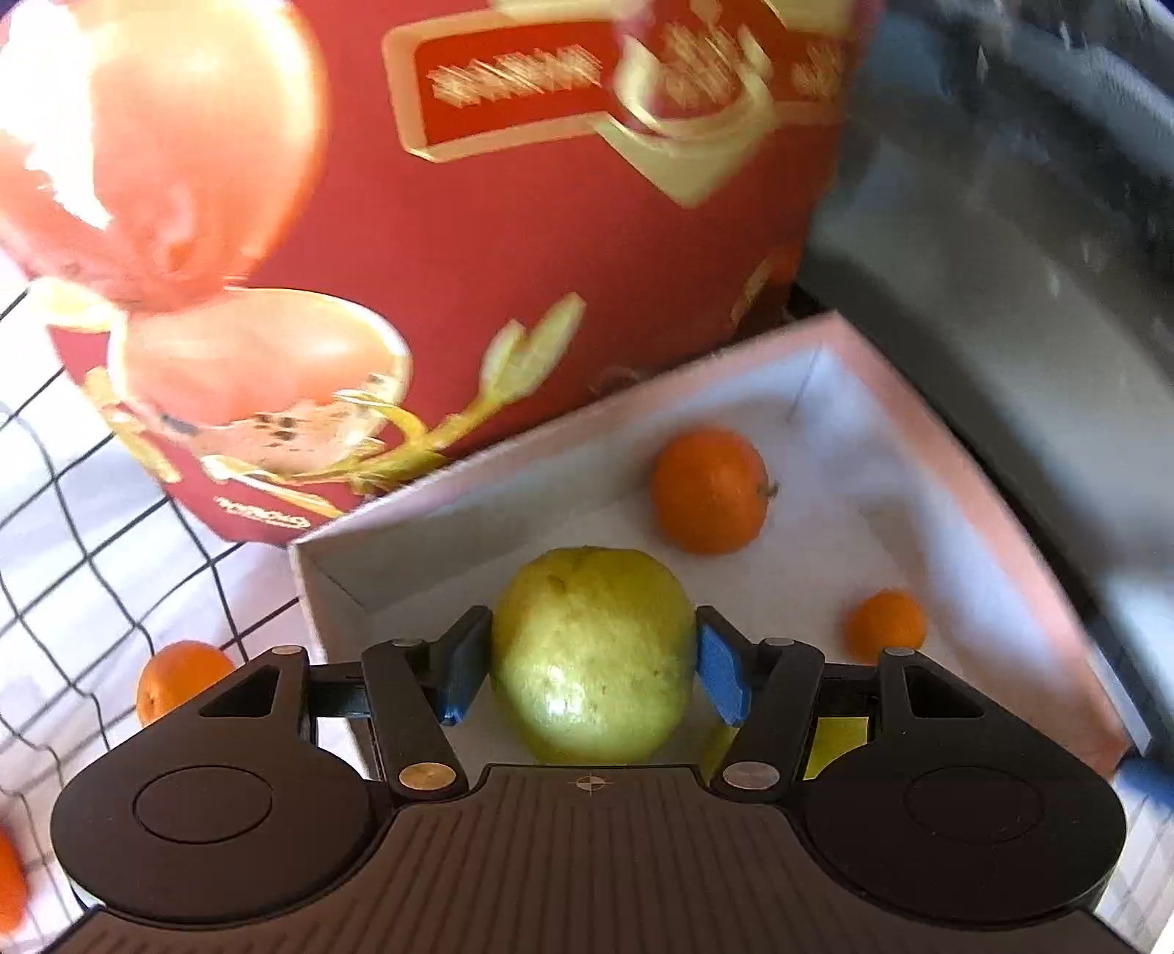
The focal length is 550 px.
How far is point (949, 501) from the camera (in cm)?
15.6
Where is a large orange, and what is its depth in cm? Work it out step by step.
Location: (711, 481)
Opposite edges: (694, 430), (729, 553)
Size in pixels = √((729 - 694)² + (553 - 430)²) = 128 px
Actual size ≈ 4.2 cm
Depth = focal length · actual size / size in pixels = 550 · 4.2 / 128 = 18.0 cm
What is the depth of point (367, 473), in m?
0.138
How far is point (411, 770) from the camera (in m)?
0.061
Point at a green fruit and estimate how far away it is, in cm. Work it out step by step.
Location: (593, 627)
Opposite edges: (492, 655), (695, 655)
Size in pixels = 695 - 492 = 203 px
Actual size ≈ 4.8 cm
Depth = focal length · actual size / size in pixels = 550 · 4.8 / 203 = 13.0 cm
